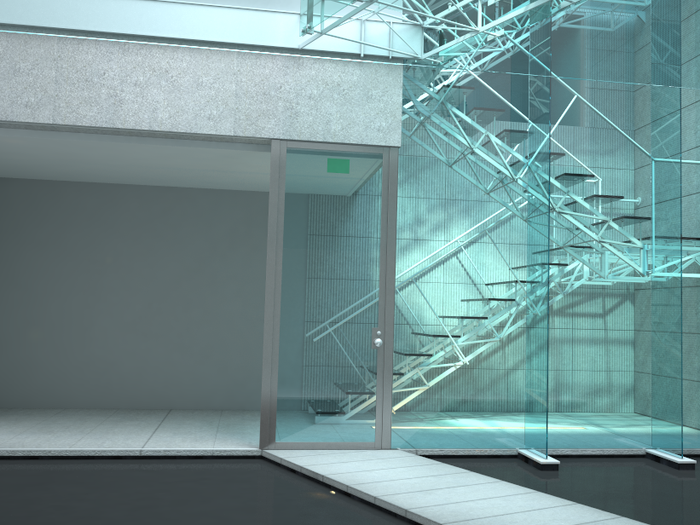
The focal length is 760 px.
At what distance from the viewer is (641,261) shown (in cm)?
538

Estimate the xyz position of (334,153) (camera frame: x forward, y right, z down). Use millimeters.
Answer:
(5130, -103, -739)

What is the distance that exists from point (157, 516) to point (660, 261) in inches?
147

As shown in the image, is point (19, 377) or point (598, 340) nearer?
point (598, 340)

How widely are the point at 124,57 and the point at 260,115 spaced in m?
0.94

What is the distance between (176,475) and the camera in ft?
14.4

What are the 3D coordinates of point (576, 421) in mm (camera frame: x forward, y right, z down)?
(5241, 1583, 1109)

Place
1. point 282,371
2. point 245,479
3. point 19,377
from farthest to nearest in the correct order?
point 19,377 → point 282,371 → point 245,479

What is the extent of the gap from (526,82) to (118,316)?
403 cm

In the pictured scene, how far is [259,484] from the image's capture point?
420cm

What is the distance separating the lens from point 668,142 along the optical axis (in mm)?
5211

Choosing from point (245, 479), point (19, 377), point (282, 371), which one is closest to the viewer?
point (245, 479)

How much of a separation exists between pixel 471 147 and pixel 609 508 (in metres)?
2.55

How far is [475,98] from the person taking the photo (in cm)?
529

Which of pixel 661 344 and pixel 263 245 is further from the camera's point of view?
pixel 263 245

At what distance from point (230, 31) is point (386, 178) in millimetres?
3232

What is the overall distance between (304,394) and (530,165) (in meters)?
2.21

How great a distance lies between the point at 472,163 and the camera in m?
5.26

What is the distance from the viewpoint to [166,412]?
656cm

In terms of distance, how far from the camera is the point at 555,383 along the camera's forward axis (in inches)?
206

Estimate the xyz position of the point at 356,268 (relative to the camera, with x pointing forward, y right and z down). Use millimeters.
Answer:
(5102, 47, 37)

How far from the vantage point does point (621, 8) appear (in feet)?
7.02

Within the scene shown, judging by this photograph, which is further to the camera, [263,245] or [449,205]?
[263,245]
